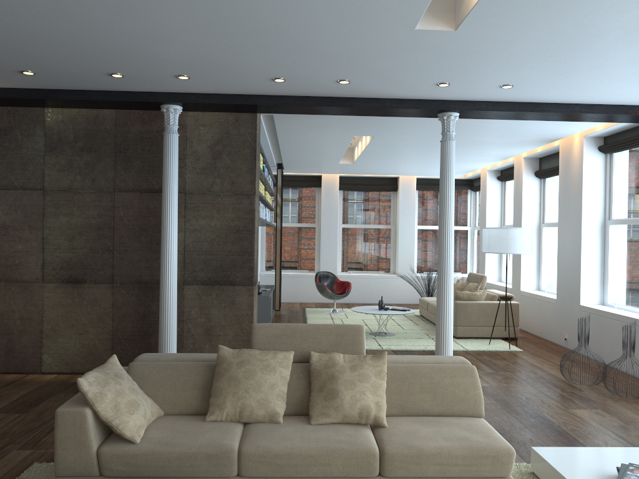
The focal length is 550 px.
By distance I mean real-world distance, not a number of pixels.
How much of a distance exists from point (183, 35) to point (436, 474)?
337 cm

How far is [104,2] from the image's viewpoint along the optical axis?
3460mm

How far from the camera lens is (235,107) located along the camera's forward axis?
5.81 meters

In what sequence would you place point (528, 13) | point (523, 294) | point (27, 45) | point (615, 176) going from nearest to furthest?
point (528, 13), point (27, 45), point (615, 176), point (523, 294)

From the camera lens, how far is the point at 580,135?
7720mm

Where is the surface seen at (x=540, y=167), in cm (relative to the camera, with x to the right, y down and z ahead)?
(385, -125, 962)

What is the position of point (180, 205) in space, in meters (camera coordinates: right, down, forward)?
(-1.52, -0.37, 6.07)

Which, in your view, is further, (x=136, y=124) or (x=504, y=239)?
(x=504, y=239)

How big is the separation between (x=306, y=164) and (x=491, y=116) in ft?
18.2

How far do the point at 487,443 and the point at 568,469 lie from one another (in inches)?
22.7

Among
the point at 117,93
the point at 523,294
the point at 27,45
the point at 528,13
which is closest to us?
the point at 528,13

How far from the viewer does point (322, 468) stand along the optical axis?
3.06 m

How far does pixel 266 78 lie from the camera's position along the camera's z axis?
5.07m

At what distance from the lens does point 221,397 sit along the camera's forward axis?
346 cm

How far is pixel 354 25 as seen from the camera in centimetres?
376

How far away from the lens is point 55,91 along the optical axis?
18.3 ft

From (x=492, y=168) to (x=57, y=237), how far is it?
8.31m

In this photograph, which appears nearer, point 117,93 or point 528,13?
point 528,13

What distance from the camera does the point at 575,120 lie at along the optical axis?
6150 millimetres

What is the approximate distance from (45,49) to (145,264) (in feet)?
8.06

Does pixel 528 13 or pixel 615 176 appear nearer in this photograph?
pixel 528 13

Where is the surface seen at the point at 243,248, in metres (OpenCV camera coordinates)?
(-0.84, 0.10, 6.10)

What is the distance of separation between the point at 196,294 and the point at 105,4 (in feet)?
10.9
